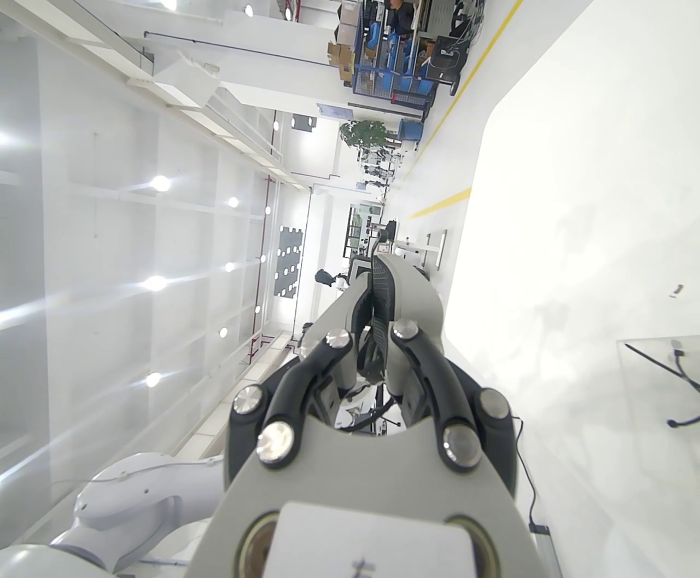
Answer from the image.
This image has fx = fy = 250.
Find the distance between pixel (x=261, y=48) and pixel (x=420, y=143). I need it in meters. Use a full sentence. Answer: The 3D distance between pixel (x=261, y=48) and pixel (x=420, y=143) comes to 3.125 m.
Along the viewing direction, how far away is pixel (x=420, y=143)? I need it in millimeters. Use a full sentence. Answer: The z-distance from the camera to pixel (x=420, y=143) is 4790 mm.
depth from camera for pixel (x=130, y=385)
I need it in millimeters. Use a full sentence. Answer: Pixel (x=130, y=385) sits 4292 mm from the camera.
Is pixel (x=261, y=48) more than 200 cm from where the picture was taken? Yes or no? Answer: Yes.
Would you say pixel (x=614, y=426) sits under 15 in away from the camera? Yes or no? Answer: Yes.
